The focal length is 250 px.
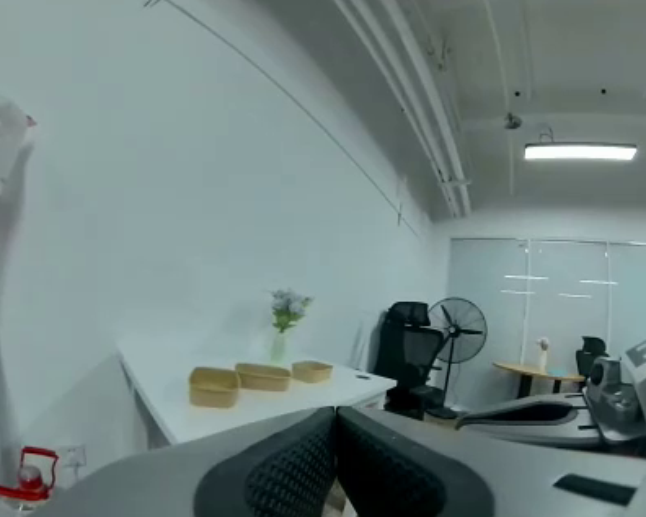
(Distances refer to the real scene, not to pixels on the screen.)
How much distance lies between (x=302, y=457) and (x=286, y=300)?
97.7cm

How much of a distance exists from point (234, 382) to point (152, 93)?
1069 millimetres

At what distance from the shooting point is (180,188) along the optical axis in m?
0.887

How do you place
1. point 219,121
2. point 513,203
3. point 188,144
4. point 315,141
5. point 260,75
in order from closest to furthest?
point 188,144
point 219,121
point 260,75
point 315,141
point 513,203

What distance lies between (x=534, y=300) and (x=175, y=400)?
4023 mm

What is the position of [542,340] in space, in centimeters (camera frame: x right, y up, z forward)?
(246.7, -84.5, 209.0)

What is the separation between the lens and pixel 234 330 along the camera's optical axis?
1057mm

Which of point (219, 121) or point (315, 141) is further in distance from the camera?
point (315, 141)

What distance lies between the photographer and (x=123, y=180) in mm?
719

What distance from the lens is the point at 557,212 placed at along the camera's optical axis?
112.67 inches

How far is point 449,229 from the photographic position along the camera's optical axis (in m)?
3.764

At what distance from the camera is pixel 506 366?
2399mm

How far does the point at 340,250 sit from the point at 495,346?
2835 mm

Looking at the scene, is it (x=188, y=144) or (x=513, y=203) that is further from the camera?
(x=513, y=203)

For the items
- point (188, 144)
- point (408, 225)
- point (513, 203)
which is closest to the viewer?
point (188, 144)

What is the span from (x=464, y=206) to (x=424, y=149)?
150.9 centimetres

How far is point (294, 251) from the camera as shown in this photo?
1.381 meters

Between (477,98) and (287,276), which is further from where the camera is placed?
(477,98)

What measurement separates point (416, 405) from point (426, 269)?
2.522 metres

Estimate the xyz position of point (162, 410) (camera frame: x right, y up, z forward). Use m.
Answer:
(-0.321, -0.287, 0.381)

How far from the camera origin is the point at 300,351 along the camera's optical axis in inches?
54.92

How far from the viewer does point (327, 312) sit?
161.4 cm

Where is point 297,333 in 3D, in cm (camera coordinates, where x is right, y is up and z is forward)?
(-15.0, -43.6, 138.6)
